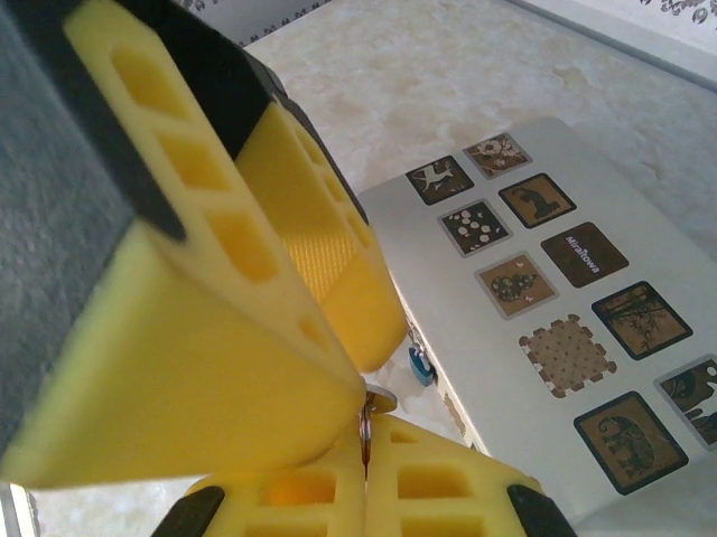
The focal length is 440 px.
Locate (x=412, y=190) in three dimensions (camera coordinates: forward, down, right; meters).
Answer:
(0.326, -0.061, 0.040)

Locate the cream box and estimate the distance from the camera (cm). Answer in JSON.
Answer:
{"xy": [504, 213], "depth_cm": 30.2}

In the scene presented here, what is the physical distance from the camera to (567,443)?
222mm

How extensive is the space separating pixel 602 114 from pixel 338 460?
0.50 m

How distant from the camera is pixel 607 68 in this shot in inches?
19.21

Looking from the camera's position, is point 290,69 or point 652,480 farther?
point 290,69

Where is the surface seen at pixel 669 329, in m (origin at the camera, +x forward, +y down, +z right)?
(0.243, 0.031, 0.173)

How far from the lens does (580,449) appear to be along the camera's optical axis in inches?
8.66

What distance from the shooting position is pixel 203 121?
6.1 cm

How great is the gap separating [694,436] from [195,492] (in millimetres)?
247

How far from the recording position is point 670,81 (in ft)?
1.52

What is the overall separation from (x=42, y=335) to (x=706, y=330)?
0.30 m

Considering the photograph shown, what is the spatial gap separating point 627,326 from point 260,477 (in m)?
0.25

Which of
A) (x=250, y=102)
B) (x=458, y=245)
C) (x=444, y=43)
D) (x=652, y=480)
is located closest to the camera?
(x=250, y=102)

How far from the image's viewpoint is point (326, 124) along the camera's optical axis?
0.51 metres

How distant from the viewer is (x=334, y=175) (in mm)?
111

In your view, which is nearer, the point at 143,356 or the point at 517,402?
the point at 143,356

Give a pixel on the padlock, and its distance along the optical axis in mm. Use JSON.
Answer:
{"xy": [420, 366], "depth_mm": 306}

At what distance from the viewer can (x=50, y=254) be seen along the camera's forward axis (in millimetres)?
40
